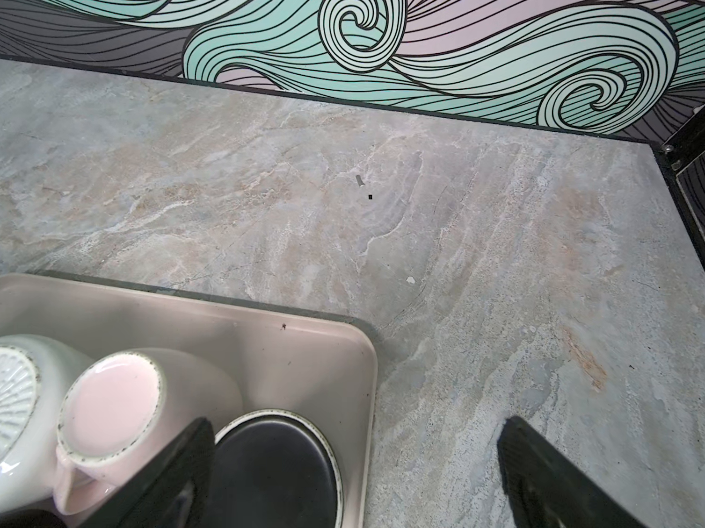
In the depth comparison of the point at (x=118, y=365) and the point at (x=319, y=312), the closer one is the point at (x=118, y=365).
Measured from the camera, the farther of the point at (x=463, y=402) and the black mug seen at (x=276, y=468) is the point at (x=463, y=402).
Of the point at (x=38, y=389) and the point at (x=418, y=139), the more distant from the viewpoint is the point at (x=418, y=139).
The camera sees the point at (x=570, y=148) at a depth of 422 mm.
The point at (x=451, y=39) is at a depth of 406 mm.
